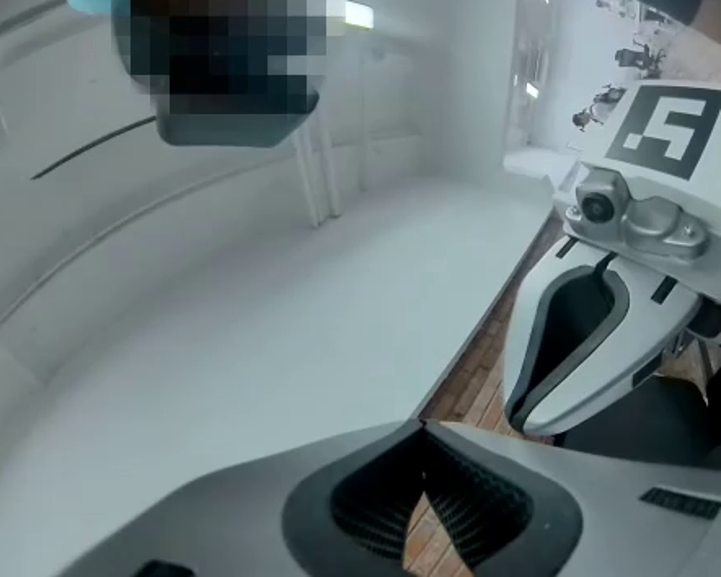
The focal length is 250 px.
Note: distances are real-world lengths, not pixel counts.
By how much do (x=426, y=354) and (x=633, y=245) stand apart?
813mm

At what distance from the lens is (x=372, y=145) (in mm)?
2220

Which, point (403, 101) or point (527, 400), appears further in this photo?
point (403, 101)

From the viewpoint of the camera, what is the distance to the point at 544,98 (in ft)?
10.733

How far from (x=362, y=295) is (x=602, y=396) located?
1073 millimetres

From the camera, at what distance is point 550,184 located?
1923 mm

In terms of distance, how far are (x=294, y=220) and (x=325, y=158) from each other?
0.520 meters

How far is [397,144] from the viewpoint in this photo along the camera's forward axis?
7.926ft

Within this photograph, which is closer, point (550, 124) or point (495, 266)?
point (495, 266)

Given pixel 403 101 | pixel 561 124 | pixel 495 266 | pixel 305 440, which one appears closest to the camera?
pixel 305 440

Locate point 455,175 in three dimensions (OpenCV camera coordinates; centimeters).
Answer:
(105.6, -134.7, 257.7)

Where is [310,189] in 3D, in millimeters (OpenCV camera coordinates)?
(-360, -682, 1691)

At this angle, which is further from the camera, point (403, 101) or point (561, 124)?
point (561, 124)

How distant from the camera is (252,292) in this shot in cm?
126.5

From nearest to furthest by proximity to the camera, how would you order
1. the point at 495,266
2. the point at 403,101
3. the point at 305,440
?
the point at 305,440, the point at 495,266, the point at 403,101

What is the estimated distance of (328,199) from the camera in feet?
6.087

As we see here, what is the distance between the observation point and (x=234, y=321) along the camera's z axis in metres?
1.109

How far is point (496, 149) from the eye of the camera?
2154mm

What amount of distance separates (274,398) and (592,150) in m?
0.926

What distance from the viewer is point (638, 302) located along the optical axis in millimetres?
64

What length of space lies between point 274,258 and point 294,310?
52.6 centimetres

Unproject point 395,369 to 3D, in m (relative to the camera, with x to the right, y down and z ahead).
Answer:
(0.113, 0.277, 0.810)

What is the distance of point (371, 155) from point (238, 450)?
7.919ft
